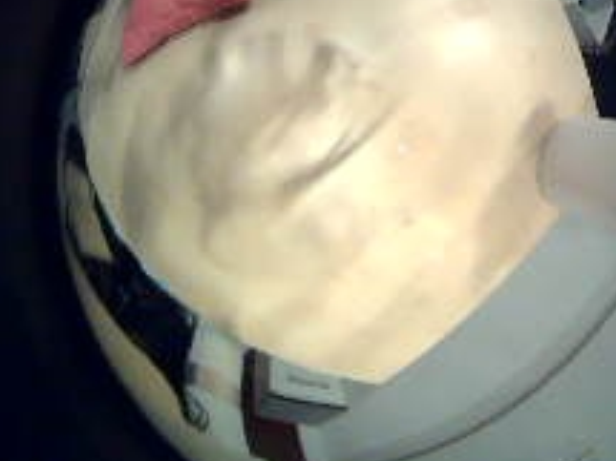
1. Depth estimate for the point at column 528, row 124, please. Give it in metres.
Somewhere near 0.152 metres.
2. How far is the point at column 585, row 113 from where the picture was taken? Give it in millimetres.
The depth is 103 millimetres.
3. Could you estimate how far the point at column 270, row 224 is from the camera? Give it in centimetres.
27.1 centimetres.
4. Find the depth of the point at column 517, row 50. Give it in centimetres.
It's about 10.8 centimetres away.
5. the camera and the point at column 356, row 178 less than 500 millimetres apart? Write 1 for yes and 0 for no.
1
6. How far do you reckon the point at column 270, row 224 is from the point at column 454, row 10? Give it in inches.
I'd say 12.5 inches.
